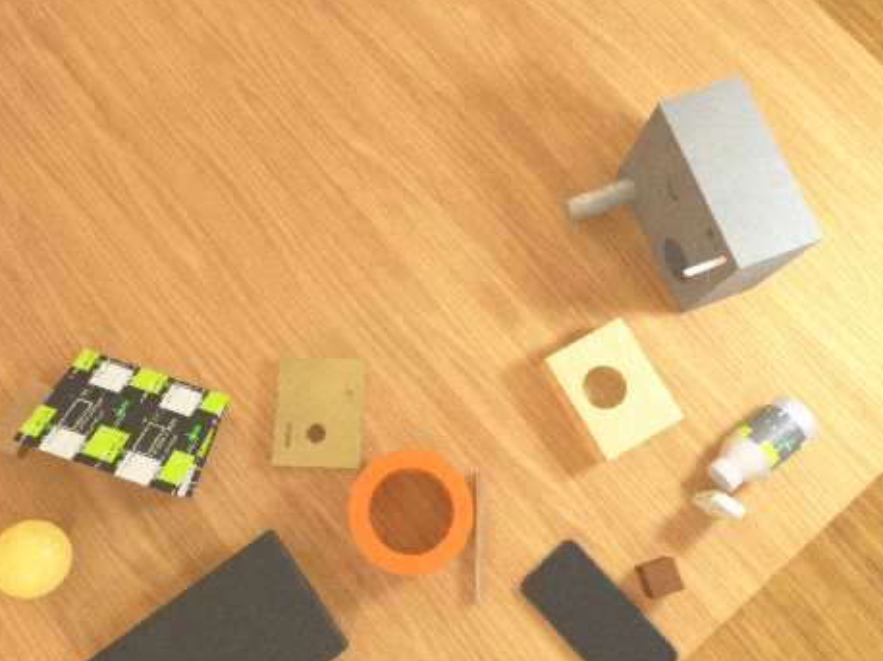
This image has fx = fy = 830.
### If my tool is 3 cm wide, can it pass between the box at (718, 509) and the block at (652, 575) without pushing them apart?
Yes

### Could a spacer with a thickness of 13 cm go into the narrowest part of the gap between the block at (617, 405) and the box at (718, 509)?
No

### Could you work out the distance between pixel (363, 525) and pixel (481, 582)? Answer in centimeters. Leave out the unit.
12

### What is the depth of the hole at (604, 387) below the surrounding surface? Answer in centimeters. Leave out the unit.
3

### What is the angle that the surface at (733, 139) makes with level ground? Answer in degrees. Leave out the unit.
0

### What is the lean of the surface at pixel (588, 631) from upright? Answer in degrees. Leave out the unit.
90

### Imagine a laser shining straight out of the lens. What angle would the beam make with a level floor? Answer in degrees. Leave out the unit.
76

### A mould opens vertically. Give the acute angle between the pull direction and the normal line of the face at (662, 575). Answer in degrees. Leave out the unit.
1

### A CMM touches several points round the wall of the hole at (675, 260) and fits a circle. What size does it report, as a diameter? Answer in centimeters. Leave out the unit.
5

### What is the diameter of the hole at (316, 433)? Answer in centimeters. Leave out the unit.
2

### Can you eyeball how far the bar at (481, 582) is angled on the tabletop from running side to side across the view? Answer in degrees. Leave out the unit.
89

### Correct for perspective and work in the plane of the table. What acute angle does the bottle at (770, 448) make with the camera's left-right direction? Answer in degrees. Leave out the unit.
38

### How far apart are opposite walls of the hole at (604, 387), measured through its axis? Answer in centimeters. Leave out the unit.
4

